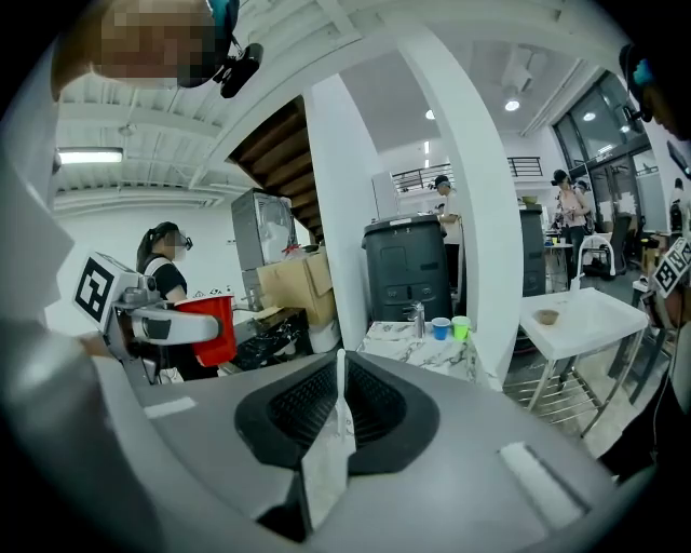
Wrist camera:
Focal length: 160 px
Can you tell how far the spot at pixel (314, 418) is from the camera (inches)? about 3.0 in
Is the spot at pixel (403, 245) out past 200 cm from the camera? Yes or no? no
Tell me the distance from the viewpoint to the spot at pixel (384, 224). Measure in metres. about 0.992 m
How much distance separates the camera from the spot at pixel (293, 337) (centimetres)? about 94.1 cm
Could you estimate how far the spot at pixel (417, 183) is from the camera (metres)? about 4.626 m
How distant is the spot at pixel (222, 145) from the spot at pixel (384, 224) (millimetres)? about 2032 mm
